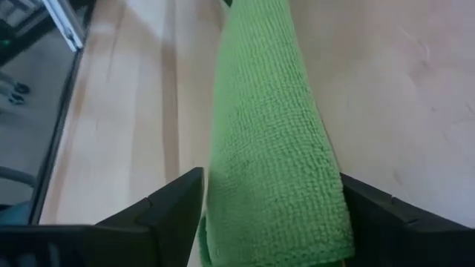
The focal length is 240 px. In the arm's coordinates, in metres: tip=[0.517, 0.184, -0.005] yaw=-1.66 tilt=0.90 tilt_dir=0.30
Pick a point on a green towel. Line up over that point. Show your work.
Green towel: at (276, 219)
Where the gripper would land: (260, 175)
Offset right in the picture ~ 0.011 m
Offset up in the picture ~ -0.021 m
Picture right, in the arm's axes = (cos(yaw), sin(yaw)) = (cos(-1.66), sin(-1.66)) = (-0.089, -0.996)
Picture up, in the arm's axes = (-sin(yaw), cos(yaw)) = (0.996, -0.089)
Move = offset right * picture right + offset up * picture up = 0.011 * (-0.089, -0.996) + (-0.021) * (0.996, -0.089) = (-0.022, -0.009) m
Goal = tip + move = (0.517, 0.184) + (-0.022, -0.009) = (0.495, 0.175) m
Distance to move = sqrt((-0.022)**2 + (-0.009)**2) = 0.024 m
Lined up before the move (within 0.02 m)? 0.024 >= 0.02, so no
